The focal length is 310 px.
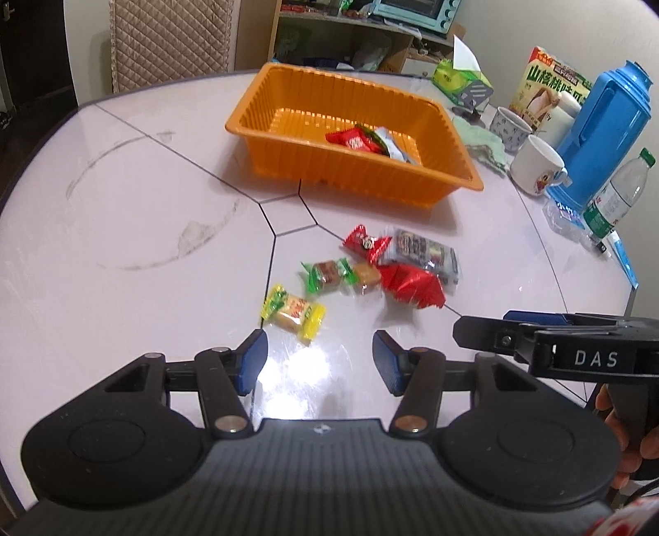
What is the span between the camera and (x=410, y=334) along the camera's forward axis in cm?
25.5

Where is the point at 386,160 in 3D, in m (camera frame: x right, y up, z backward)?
(0.061, 0.096, -0.279)

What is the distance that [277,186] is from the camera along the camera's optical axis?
323 mm

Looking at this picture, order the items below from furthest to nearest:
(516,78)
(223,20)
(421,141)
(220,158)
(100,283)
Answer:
(516,78) > (223,20) > (421,141) > (220,158) > (100,283)

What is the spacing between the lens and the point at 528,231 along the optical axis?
39.0 centimetres

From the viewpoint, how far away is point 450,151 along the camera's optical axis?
352mm

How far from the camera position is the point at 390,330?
0.254 metres

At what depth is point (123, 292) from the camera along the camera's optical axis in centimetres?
21.9

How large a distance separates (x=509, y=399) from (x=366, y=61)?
1.420 metres

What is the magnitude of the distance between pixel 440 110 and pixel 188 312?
1.393 feet

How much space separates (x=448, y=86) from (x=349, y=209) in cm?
55.6

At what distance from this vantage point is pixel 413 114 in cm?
42.0

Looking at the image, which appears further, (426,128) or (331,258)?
(426,128)

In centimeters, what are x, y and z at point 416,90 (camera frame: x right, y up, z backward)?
(21.7, 39.2, -61.0)

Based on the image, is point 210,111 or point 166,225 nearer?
point 166,225

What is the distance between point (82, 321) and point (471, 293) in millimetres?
371

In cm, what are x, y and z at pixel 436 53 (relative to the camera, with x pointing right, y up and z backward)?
(52.9, 95.9, -111.2)

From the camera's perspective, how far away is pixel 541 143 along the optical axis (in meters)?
0.423

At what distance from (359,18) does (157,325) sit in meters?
1.195

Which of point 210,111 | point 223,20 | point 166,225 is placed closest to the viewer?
point 166,225

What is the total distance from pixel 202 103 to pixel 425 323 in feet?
1.407

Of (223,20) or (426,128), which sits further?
(223,20)

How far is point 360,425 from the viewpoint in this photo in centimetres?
6.0
